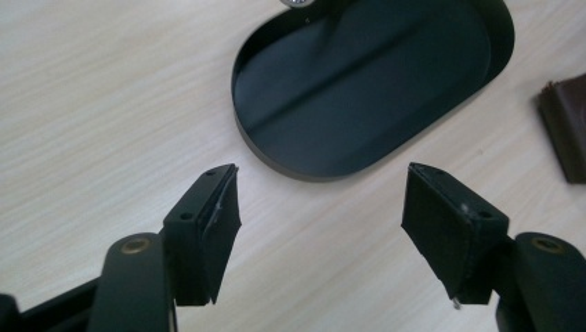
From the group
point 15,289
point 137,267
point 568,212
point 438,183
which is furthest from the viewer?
point 568,212

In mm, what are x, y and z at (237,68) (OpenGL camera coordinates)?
(-48, 84, -260)

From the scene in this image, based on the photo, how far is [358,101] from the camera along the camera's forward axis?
0.282m

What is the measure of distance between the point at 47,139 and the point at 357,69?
27.4 cm

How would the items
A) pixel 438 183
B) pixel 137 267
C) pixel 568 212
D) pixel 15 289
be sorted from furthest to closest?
1. pixel 568 212
2. pixel 15 289
3. pixel 438 183
4. pixel 137 267

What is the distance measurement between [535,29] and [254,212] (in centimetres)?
37.1

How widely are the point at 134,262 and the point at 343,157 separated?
0.734 feet

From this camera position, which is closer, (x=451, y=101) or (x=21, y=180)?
(x=21, y=180)

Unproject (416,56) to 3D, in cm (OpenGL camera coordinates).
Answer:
(12.6, 11.1, -30.1)

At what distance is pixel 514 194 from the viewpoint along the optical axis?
11.18 inches

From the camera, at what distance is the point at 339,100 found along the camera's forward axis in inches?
11.01

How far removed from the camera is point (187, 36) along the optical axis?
0.275 m

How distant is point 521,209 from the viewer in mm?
281

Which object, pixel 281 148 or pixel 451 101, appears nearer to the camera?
pixel 281 148

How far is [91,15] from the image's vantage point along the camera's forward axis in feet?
0.876

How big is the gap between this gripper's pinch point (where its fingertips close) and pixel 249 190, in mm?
147

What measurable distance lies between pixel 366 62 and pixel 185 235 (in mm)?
269

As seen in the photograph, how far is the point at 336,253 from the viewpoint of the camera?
0.817 ft

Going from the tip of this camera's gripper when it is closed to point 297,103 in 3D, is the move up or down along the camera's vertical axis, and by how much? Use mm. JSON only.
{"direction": "up", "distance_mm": 63}

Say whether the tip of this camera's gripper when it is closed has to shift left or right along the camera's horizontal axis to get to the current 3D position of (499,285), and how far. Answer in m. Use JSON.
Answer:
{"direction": "right", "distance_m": 0.038}

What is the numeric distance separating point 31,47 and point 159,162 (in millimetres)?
150

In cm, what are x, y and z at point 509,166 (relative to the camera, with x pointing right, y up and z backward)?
(21.3, -0.1, -29.0)

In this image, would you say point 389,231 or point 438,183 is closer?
point 438,183

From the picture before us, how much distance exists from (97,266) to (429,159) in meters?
0.293

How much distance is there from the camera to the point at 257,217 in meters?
0.247

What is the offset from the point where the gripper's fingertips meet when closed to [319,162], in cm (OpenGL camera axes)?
(1.4, 0.9, -15.2)

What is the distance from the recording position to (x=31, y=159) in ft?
0.767
